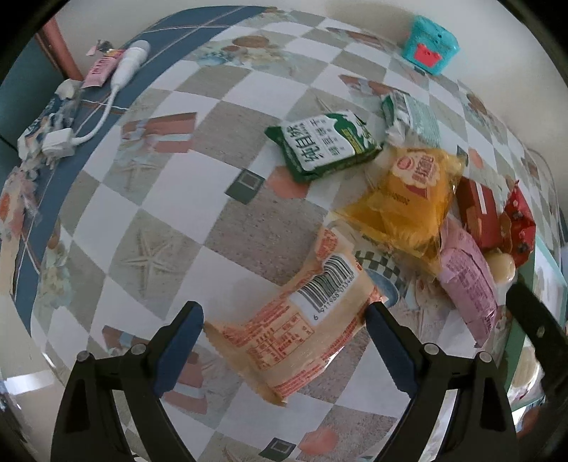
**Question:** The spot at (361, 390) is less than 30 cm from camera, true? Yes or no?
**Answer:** yes

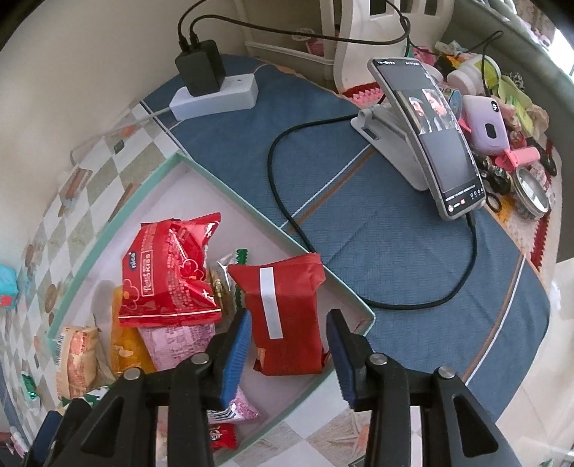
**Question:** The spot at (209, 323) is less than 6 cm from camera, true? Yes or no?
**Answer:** no

